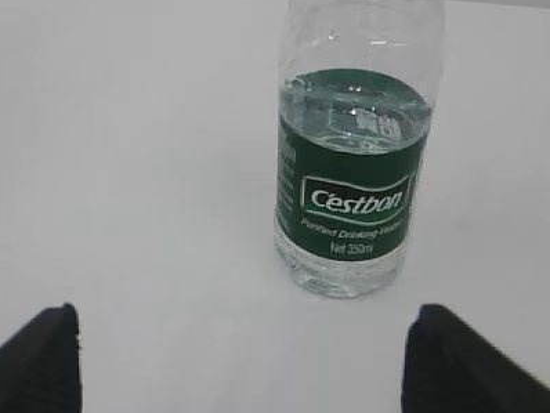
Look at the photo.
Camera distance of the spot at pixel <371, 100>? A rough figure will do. 0.23 m.
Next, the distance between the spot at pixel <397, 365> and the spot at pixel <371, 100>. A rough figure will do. 0.11 m.
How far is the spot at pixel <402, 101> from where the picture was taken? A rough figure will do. 0.23 m.
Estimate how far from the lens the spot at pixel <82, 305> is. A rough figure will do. 0.29 m.
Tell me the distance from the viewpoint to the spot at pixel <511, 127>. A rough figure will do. 0.39 m.
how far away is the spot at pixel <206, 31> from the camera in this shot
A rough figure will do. 0.49 m.
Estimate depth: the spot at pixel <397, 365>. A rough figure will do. 0.27 m.
